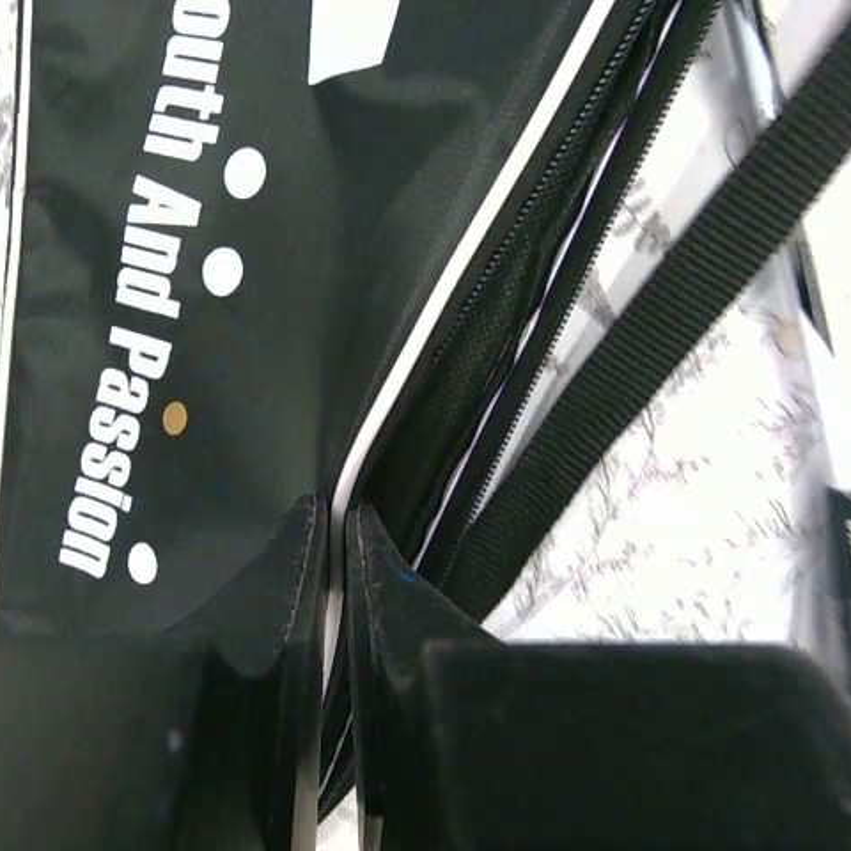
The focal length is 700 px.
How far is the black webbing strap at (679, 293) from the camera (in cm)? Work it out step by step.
Real size ≈ 1.9 cm
Edge pixels: (653, 273), (715, 321)
Apparent size = √((715 - 653)² + (321 - 273)²) = 78 px
Depth = focal length · real size / apparent size = 700 · 1.9 / 78 = 17.1 cm
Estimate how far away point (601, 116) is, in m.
0.158
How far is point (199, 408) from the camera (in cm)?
19.0
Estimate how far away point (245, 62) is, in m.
0.180
